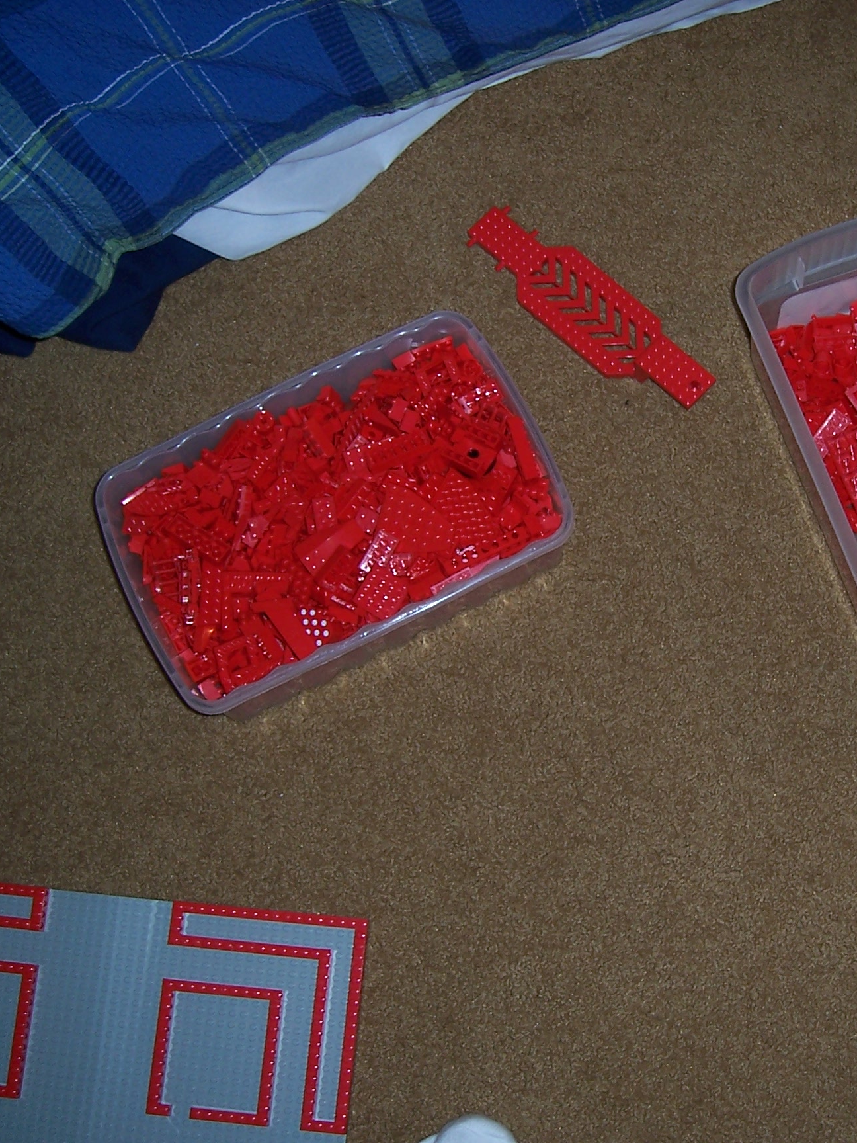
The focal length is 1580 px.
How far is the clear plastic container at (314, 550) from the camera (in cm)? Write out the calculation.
Opposite edges: (133, 613), (533, 415)
Actual span ≈ 33.1 cm
Span in pixels = √((533 − 133)² + (613 − 415)²) = 446 px
Distance = focal length × actual span ÷ span in pixels = 1580 × 33.1 ÷ 446 = 117.3 cm
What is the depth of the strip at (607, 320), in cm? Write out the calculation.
Opposite edges: (479, 220), (696, 401)
Actual span ≈ 22.4 cm
Span in pixels = √((696 − 479)² + (401 − 220)²) = 283 px
Distance = focal length × actual span ÷ span in pixels = 1580 × 22.4 ÷ 283 = 125.1 cm
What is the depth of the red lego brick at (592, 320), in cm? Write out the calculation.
Opposite edges: (482, 219), (695, 401)
Actual span ≈ 22.3 cm
Span in pixels = √((695 − 482)² + (401 − 219)²) = 280 px
Distance = focal length × actual span ÷ span in pixels = 1580 × 22.3 ÷ 280 = 125.8 cm
